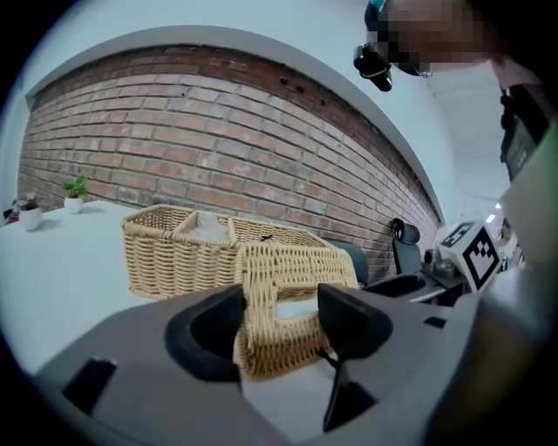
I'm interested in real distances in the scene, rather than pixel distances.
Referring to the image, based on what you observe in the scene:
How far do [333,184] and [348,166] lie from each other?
126 millimetres

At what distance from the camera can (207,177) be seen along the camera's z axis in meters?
0.390

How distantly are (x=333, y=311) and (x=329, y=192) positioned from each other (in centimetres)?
54.6

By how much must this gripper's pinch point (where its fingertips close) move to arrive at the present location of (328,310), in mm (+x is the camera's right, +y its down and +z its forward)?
(23, 4, -36)

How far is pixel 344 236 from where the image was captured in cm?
64.1

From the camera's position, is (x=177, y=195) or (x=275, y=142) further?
(x=275, y=142)

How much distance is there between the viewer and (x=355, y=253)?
578mm

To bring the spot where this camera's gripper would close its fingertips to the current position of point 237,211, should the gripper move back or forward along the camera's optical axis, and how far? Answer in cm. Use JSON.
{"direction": "forward", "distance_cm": 33.7}

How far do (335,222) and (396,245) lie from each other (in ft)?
1.383

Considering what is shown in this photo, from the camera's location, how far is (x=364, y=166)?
584mm

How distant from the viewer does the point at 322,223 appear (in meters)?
0.574

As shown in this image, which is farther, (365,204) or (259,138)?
(365,204)

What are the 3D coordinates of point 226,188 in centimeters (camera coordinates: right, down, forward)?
(-18.1, -11.4, 41.7)

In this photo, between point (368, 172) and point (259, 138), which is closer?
point (259, 138)

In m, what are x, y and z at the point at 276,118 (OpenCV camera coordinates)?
(-0.013, -0.381, 0.410)

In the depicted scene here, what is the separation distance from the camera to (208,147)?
1.207 ft

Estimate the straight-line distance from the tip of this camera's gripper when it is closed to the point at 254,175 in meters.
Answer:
0.404

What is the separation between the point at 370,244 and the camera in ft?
2.419

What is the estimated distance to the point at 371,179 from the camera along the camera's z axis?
620mm

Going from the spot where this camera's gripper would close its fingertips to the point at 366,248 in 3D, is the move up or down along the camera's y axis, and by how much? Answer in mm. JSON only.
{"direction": "down", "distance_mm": 113}

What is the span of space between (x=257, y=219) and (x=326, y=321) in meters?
0.427

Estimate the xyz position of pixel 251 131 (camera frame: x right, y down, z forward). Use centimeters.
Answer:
(-9.9, -31.6, 39.7)

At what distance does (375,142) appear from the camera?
57.6 centimetres

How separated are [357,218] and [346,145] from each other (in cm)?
37.1

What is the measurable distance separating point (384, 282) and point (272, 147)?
1.613 ft
